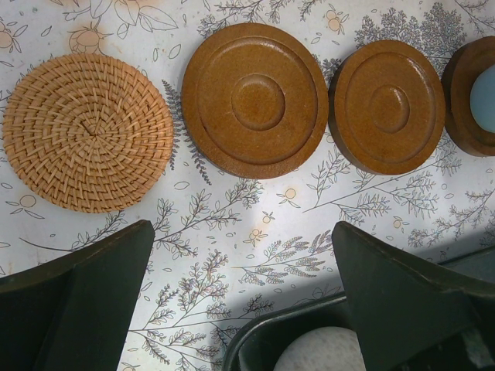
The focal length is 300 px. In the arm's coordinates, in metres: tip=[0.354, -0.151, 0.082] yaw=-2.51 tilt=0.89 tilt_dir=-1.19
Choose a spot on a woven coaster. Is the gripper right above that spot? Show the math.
Woven coaster: at (87, 131)
Where the gripper would land: (214, 212)
Error right in the image ≈ -0.081 m
Error up in the image ≈ 0.053 m
Image right, in the arm's axes = (cos(yaw), sin(yaw)) = (cos(-2.51), sin(-2.51)) = (-0.807, -0.590)
Image up, in the arm's axes = (-sin(yaw), cos(yaw)) = (0.590, -0.807)
Move = error right × image right + error up × image up = -0.081 × (-0.807, -0.590) + 0.053 × (0.590, -0.807) = (0.097, 0.005) m
Goal = tip + move = (0.354, -0.151) + (0.097, 0.005) = (0.451, -0.146) m
Distance to move = √(0.097² + 0.005²) = 0.097 m
Lined up (within 0.02 m)? 0.097 ≥ 0.02, so no
